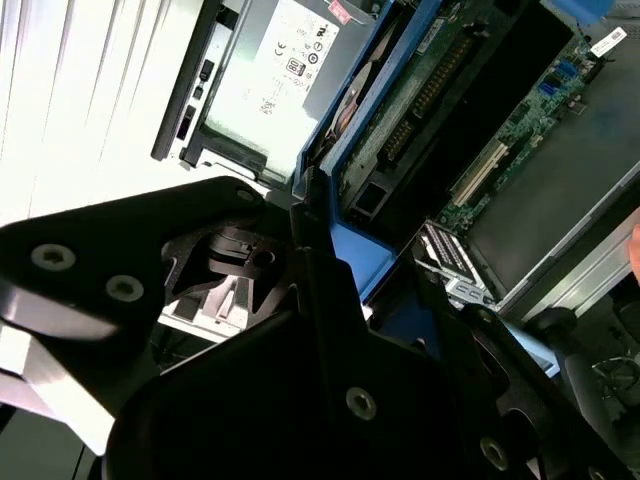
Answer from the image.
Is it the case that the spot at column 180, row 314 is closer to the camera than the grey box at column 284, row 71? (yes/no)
No
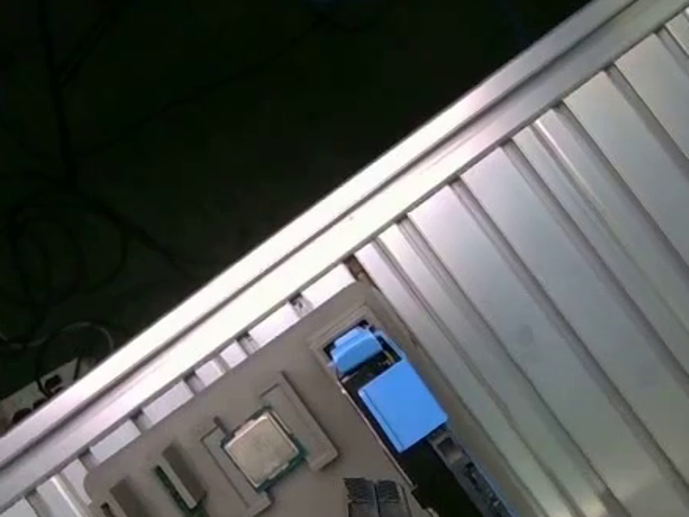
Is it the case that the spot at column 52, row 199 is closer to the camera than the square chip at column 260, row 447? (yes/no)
No
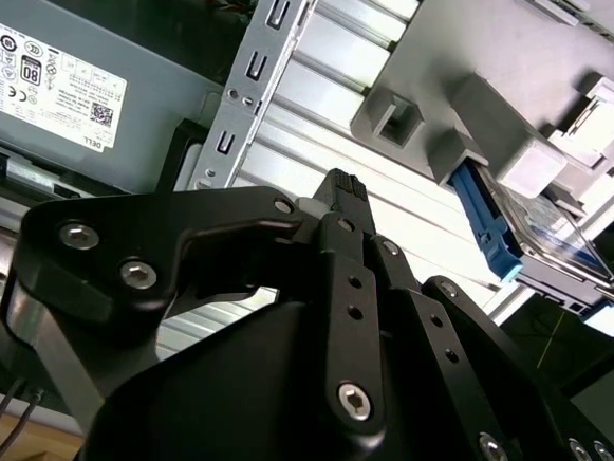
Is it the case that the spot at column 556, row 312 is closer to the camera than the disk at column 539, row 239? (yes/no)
No
